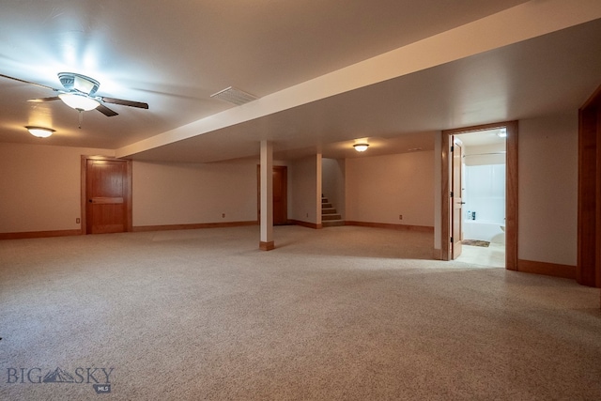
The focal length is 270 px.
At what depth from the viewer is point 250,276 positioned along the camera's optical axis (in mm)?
3307

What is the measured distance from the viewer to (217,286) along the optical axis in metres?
2.93

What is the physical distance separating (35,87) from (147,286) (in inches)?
97.7

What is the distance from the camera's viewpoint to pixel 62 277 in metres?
3.25

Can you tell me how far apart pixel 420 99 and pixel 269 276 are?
2.58 meters

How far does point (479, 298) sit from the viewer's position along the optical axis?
262 centimetres

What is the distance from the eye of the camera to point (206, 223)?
8234 mm

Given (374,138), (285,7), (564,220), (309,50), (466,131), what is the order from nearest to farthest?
(285,7)
(309,50)
(564,220)
(466,131)
(374,138)

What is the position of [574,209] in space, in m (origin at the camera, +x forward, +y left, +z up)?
(3.23, -3.26, -0.11)

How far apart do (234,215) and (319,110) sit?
6.24 metres

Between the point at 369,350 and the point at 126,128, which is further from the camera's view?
the point at 126,128

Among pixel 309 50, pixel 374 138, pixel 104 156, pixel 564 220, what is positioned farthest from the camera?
pixel 104 156

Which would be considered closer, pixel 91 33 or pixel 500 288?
pixel 91 33

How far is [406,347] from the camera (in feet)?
5.79

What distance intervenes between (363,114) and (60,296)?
373cm

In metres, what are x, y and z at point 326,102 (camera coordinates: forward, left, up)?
(2.81, -0.27, 1.02)

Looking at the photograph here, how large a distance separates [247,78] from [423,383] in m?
2.82

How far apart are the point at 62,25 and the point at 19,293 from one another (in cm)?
259

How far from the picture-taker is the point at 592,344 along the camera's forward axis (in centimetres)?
180

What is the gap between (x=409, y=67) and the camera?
211 centimetres

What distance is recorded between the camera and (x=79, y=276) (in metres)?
3.29

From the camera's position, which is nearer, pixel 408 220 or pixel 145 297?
pixel 145 297

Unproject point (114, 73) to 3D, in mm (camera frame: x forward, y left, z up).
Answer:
(2607, 1797, 1222)
